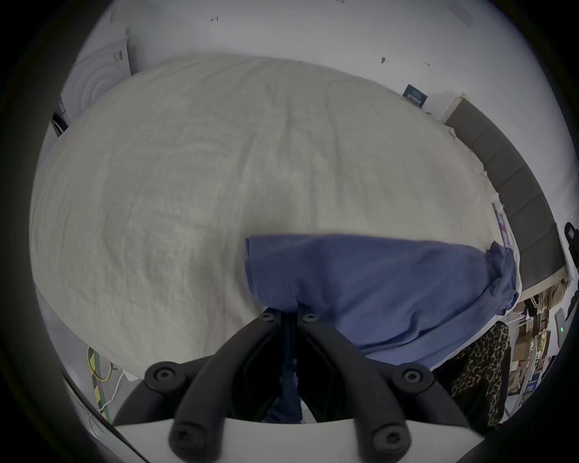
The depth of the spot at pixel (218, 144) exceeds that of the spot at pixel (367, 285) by 3.9 cm.
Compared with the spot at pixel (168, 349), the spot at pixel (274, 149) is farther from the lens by 9.9 cm.
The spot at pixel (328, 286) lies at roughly 13.2 cm from the camera.
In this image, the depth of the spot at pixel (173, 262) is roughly 11.8 cm.
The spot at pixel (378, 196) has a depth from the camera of 19.3 cm.
